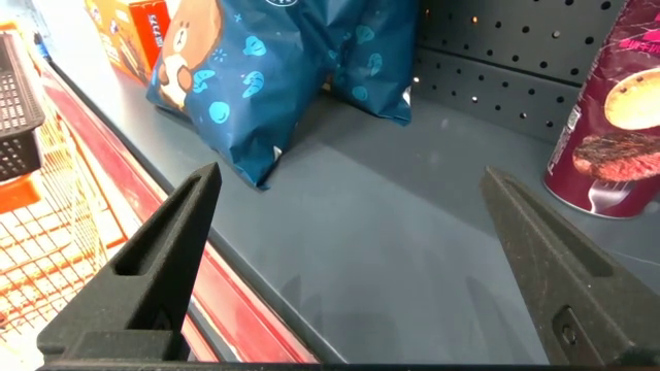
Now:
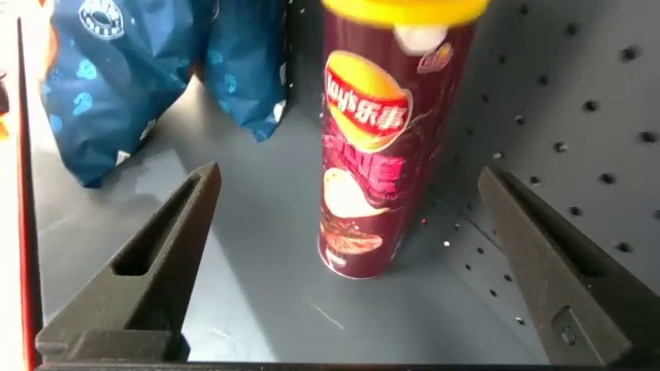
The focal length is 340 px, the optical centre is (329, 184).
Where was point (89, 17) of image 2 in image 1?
out of view
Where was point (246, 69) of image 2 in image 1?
[393, 47]
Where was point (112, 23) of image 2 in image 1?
out of view
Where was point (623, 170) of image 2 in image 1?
out of view
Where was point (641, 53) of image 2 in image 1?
out of view
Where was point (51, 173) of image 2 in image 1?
hidden
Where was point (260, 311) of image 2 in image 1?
hidden
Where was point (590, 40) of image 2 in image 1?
out of view
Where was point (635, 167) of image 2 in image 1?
out of view
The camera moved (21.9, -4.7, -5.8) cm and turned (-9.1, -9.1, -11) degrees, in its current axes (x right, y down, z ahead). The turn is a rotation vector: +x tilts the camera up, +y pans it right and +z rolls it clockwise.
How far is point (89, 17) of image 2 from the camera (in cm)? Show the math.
In image 1: out of view, so can't triangulate
Estimated depth ~ 28.3 cm
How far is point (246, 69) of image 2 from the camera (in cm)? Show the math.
In image 1: (393, 47)
Lens distortion: small
Without the rotation = (393, 47) rotated by (9.1, 9.1, 11) degrees = (493, -7)
Disparity in x = 493 - 246 = 247 px
Pixels from centre = 493 - 329 = 164 px
Depth = (focal length * move right - pixels from centre * move ahead) / disparity = (340 * 21.9 - 164 * (-5.8)) / 247 = (7446 - (-951.2)) / 247 = 8397.2 / 247 = 34.0 cm
